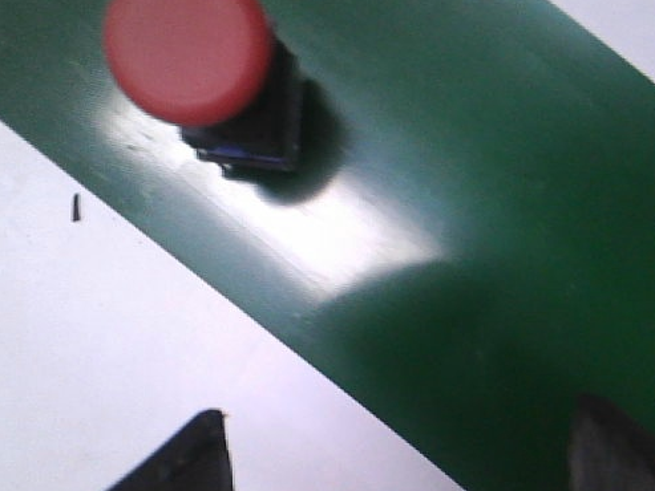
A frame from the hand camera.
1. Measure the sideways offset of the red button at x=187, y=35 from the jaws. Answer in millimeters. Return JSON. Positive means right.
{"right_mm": -50}
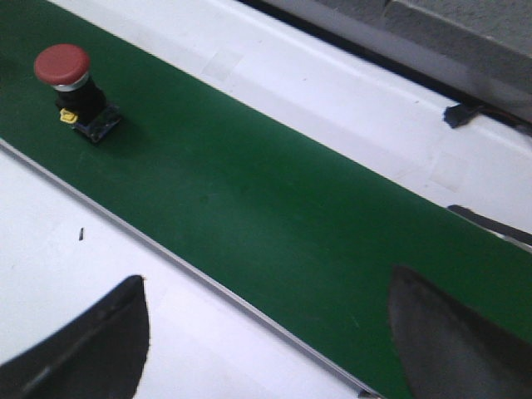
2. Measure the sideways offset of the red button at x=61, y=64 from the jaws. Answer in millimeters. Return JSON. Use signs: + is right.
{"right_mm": -148}
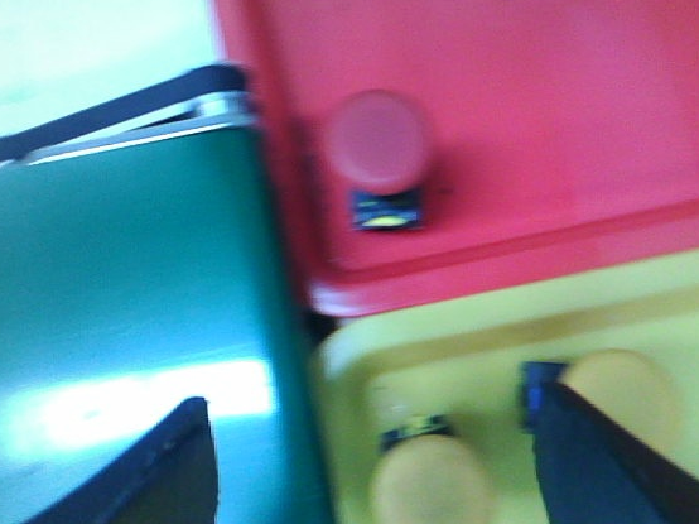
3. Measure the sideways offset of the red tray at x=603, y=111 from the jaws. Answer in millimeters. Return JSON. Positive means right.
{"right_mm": 113}
